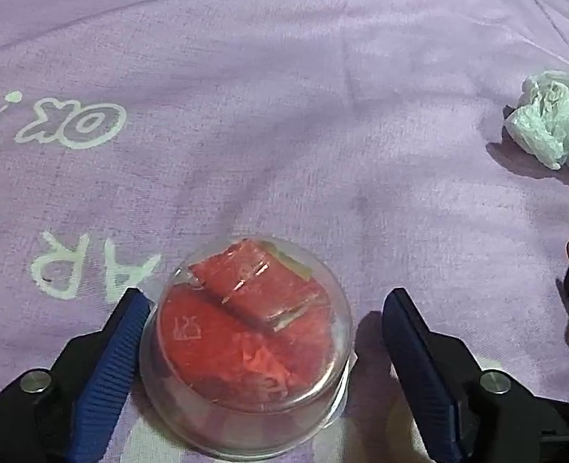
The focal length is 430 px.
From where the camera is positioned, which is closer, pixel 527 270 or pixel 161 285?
pixel 161 285

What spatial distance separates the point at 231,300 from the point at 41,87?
12.1cm

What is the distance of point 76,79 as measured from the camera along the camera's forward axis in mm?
150

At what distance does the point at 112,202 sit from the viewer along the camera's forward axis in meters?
0.13

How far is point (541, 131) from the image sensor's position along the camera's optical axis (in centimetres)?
16.7

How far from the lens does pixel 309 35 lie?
0.675 ft

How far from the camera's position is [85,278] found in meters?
0.11

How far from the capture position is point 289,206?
0.14 metres

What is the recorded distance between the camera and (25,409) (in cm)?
6.6

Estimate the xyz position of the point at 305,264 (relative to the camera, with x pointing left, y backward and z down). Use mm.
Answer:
(-5, -101, 8)

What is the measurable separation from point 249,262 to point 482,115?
0.16m

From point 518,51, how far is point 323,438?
290 mm

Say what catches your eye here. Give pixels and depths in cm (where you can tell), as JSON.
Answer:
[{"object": "purple sheet", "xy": [267, 46], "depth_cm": 19.1}, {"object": "clear cup", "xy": [246, 345]}]

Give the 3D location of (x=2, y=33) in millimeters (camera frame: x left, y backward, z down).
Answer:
(136, -160, -92)

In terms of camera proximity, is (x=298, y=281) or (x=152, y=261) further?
(x=152, y=261)

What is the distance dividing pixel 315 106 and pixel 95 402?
0.14 m

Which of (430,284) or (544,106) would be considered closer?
(430,284)

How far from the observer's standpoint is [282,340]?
0.09 meters
